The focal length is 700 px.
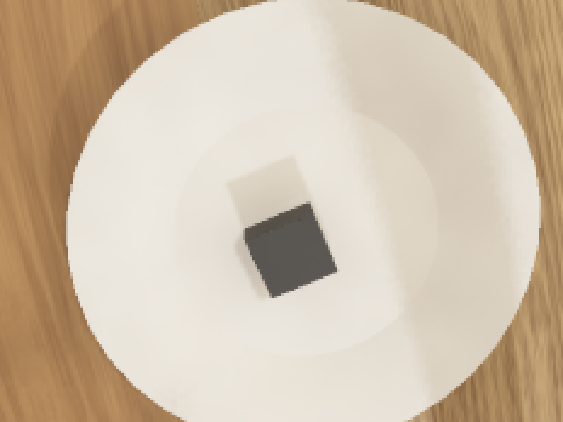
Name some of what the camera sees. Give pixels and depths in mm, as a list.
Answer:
- plate (377, 190): 295 mm
- block (289, 251): 284 mm

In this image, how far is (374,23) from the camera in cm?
26.1

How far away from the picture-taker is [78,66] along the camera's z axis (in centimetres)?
27.2

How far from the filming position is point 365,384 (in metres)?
0.317

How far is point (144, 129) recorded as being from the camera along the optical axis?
27.0 cm

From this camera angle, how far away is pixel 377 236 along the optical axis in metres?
0.301

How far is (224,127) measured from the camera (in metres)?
0.280

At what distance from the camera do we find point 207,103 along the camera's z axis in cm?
27.1
